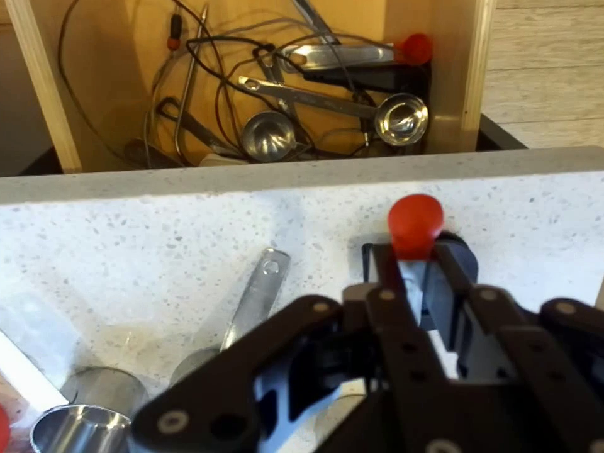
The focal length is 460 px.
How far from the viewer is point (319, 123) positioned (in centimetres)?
37.0

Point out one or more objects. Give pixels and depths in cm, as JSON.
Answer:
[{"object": "small spoon", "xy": [415, 218], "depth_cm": 15.0}]

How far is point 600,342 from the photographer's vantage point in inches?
4.11

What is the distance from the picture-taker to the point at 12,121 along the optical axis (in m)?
0.41

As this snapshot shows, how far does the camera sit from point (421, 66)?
0.35 m

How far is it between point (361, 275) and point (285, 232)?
2.10 inches

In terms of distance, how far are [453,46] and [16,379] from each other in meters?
0.32

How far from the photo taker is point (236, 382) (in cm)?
9.3

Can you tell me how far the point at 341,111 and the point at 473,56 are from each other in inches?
4.35

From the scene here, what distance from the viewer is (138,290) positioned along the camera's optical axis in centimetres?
26.4

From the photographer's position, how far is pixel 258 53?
1.123 feet

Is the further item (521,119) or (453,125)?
(521,119)

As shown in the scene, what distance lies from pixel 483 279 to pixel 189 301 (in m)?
0.17

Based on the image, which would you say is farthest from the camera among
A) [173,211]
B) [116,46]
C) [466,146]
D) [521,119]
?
[521,119]

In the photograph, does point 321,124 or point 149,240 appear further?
point 321,124

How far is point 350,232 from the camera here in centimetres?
25.1

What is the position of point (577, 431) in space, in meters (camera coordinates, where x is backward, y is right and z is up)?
(-0.071, 0.043, -0.032)

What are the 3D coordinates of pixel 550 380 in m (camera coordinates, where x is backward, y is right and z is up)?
(-0.085, 0.047, -0.029)
